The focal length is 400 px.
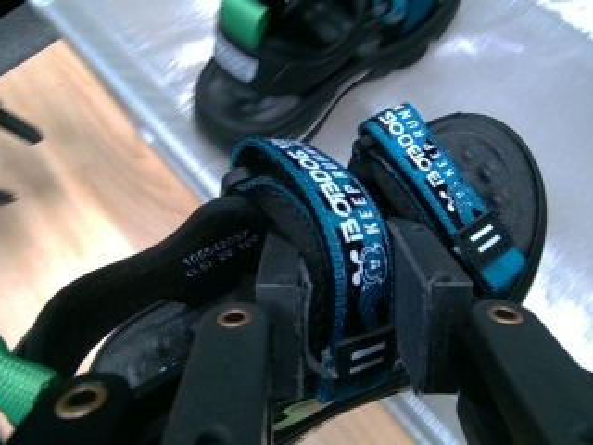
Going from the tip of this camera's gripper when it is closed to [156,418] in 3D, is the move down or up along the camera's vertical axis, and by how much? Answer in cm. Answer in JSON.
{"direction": "down", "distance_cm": 2.4}

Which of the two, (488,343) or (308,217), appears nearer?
(488,343)

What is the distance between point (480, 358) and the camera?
0.200ft

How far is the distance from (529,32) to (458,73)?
0.055 m

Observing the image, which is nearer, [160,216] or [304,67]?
[304,67]

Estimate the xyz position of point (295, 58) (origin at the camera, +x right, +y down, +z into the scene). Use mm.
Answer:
(0, -73, 179)

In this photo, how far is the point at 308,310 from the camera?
3.24 inches

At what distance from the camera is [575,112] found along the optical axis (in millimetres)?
228

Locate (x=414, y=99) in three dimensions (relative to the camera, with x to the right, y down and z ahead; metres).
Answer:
(0.072, -0.076, 0.244)

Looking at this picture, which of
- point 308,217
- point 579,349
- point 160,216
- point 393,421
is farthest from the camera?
point 160,216

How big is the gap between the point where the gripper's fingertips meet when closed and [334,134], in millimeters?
144

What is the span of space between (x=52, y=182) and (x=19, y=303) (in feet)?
0.437

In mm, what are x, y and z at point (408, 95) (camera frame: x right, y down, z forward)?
(69, -78, 245)

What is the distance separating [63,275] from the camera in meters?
0.420

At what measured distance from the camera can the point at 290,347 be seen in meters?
0.075

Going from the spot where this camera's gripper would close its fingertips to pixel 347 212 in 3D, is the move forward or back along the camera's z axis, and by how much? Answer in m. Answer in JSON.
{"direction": "back", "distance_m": 0.028}

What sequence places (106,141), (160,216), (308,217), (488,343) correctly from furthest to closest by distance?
(106,141)
(160,216)
(308,217)
(488,343)

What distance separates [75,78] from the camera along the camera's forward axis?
505mm

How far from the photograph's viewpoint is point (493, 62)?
0.805 feet

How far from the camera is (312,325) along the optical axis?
8.4cm

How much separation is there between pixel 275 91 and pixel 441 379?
5.94 inches

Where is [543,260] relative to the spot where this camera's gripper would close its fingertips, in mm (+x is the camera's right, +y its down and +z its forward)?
(114, 13, 90)

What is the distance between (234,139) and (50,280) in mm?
314

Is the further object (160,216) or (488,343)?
(160,216)

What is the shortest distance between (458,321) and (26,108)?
57.4cm

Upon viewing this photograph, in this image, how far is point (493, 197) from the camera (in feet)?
0.401
